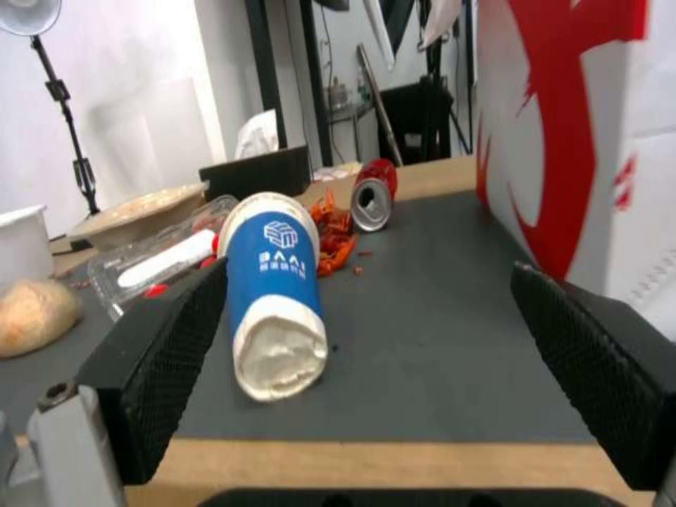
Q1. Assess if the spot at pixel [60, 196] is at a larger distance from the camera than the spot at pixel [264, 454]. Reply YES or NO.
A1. YES

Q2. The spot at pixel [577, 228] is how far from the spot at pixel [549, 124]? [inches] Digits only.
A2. 2.3

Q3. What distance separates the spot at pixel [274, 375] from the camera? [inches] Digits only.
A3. 9.6

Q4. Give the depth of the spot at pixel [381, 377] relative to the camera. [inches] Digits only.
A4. 9.3

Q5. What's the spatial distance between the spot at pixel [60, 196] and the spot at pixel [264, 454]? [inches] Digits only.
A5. 45.9

